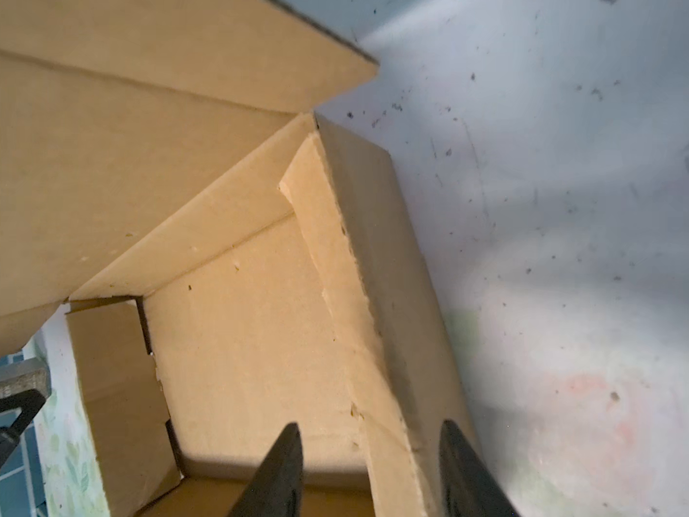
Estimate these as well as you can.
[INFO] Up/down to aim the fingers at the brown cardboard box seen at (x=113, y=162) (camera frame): up
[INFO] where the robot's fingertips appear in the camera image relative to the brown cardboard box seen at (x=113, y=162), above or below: below
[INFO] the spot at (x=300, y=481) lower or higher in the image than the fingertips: lower
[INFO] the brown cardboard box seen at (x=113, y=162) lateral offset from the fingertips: 5.6 cm left
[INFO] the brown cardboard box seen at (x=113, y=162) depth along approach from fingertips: 1.4 cm
